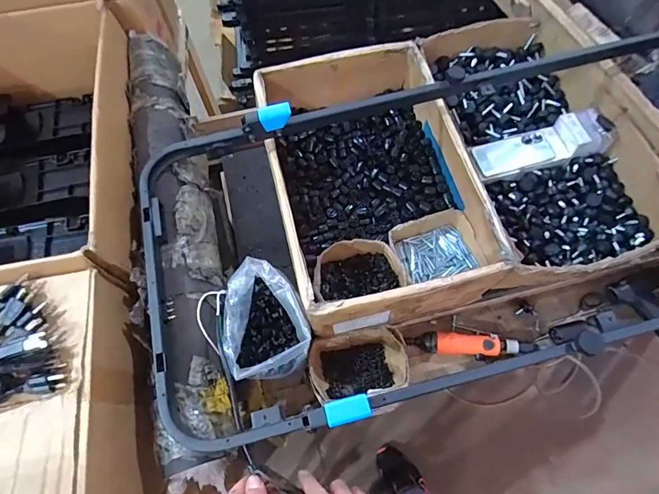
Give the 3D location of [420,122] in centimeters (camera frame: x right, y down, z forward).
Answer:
(20.3, -27.8, 90.9)

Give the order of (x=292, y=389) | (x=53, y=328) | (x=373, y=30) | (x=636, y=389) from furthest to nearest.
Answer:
(x=373, y=30) > (x=636, y=389) > (x=292, y=389) > (x=53, y=328)

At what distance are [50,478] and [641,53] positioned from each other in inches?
49.44

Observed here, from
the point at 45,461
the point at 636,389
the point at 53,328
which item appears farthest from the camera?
the point at 636,389

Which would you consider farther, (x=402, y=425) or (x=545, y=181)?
(x=402, y=425)

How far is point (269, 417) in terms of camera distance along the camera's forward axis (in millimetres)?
537

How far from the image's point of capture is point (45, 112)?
91.6 cm

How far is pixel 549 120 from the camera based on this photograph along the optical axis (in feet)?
2.954

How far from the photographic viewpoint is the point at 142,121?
0.774 meters

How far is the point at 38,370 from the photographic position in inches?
20.87

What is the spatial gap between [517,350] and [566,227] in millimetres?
268

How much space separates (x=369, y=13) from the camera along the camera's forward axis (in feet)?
4.867

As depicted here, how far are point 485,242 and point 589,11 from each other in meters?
0.702

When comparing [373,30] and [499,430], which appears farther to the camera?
[373,30]

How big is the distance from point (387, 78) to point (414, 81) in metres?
0.072

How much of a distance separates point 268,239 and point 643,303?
2.462ft

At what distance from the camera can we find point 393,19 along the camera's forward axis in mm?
2064

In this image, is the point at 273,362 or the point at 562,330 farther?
the point at 562,330

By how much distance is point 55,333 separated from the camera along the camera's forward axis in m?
0.573

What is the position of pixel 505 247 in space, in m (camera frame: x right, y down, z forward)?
(0.282, 0.000, 0.656)

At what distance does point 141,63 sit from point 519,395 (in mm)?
1355

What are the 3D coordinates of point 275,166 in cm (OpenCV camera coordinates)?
(-9.6, -14.3, 72.7)

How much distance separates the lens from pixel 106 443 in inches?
21.20
